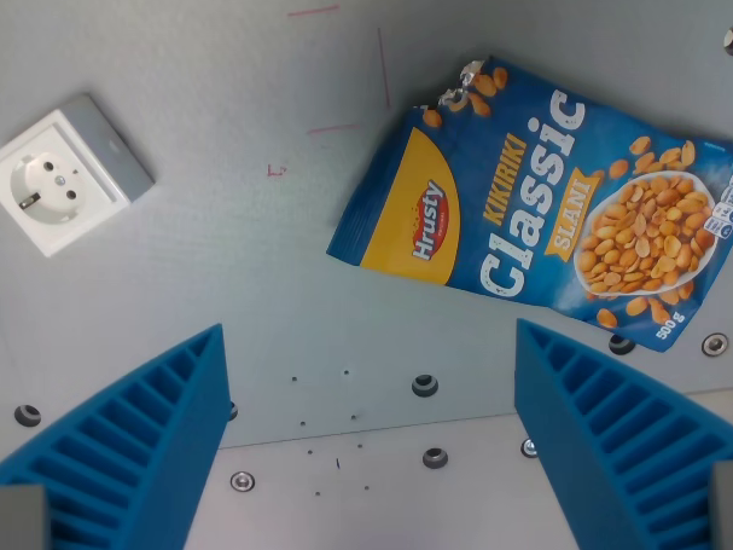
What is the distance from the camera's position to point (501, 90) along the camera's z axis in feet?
1.36

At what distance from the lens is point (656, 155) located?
424 mm

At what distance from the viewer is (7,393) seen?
51.1 centimetres

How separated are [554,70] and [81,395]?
14.93 inches

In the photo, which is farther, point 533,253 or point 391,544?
point 391,544

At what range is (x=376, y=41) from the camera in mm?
421

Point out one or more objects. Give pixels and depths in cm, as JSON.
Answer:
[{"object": "grey metal table", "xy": [215, 267], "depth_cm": 47.7}, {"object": "white wall socket", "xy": [60, 173], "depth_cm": 42.2}, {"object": "blue peanut bag", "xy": [541, 201], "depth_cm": 43.4}]

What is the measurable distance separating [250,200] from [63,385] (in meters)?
0.19

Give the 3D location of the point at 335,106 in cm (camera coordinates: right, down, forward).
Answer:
(-1.9, -10.0, 43.6)

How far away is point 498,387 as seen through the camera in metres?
0.52

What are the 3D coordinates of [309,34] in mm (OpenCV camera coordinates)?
(-32, -136, 419)

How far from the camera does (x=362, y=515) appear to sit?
55.9cm

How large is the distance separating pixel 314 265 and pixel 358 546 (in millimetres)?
240

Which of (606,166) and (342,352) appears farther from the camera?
(342,352)

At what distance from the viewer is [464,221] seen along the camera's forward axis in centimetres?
43.8

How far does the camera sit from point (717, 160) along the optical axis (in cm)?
43.5

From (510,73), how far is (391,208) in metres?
0.10

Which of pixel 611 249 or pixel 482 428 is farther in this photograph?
pixel 482 428
